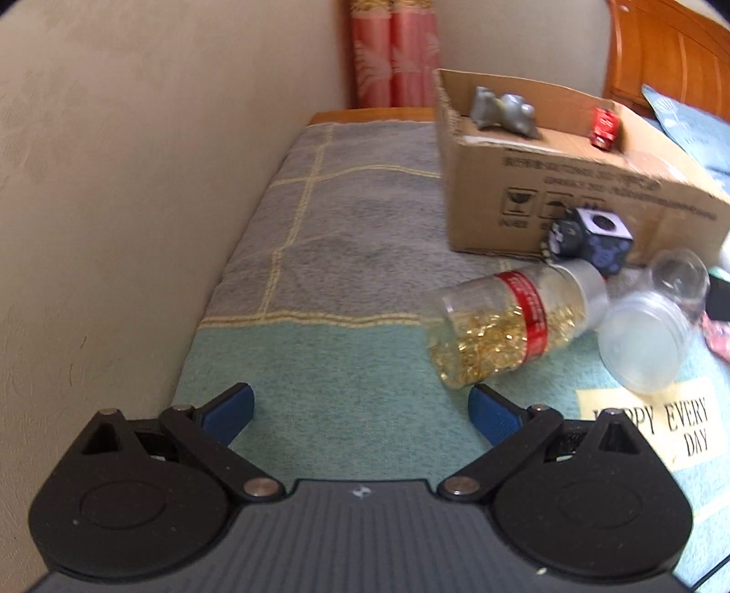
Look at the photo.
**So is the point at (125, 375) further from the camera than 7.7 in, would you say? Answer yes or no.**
No

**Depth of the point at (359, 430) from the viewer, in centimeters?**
About 14.8 cm

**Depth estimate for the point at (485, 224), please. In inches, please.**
About 7.5 in

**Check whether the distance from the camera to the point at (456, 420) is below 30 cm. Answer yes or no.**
Yes

